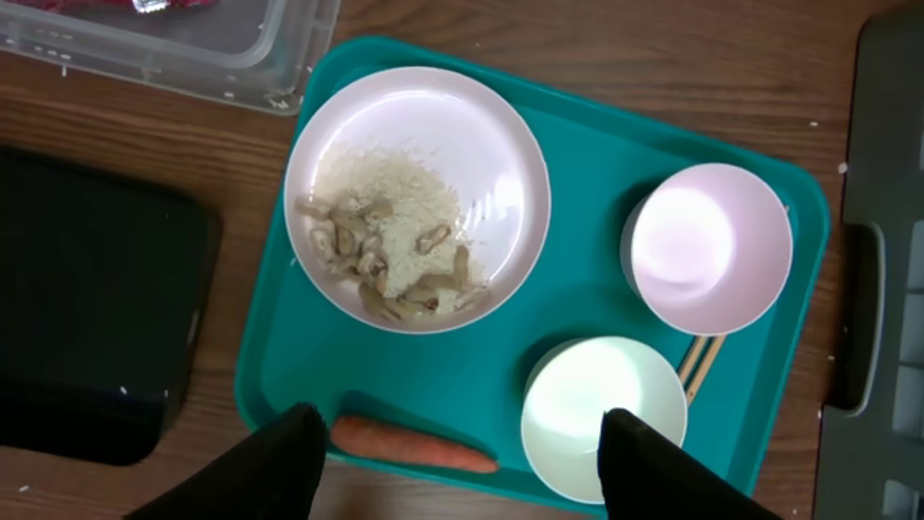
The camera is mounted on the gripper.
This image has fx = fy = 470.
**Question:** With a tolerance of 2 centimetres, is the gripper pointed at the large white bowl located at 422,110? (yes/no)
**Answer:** No.

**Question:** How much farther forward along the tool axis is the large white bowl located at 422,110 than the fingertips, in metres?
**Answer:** 0.280 metres.

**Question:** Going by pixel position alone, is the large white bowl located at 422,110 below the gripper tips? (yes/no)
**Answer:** No.

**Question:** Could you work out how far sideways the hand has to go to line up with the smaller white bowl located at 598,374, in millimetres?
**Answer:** Right: 104 millimetres.

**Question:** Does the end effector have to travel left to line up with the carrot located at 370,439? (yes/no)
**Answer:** Yes.

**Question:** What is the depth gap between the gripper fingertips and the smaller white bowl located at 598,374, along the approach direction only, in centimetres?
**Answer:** 21.4 centimetres.

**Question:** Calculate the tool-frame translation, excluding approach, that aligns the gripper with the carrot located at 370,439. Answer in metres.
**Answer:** Left: 0.065 metres and down: 0.185 metres.

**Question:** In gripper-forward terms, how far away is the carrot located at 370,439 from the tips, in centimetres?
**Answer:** 16.9 centimetres.

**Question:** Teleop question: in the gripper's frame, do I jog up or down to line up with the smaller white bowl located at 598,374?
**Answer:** Down.

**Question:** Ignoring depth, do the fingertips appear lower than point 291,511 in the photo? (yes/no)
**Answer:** No.

